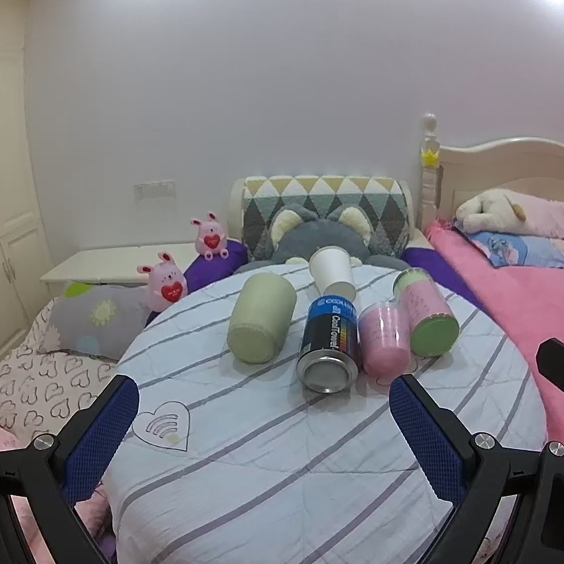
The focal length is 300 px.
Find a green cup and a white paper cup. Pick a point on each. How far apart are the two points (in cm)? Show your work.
Green cup: at (264, 306), depth ≈ 35.5 cm
White paper cup: at (330, 262), depth ≈ 46.0 cm
Offset across the image ≈ 12.0 cm
Depth offset = 46.0 − 35.5 = 10.5 cm
Distance = √(offset across the image² + depth offset²) = √(12.0² + 10.5²) = 15.9 cm
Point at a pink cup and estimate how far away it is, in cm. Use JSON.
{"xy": [384, 335], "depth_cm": 30.2}
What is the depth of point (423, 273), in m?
0.400
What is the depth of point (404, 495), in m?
0.185
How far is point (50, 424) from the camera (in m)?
0.713
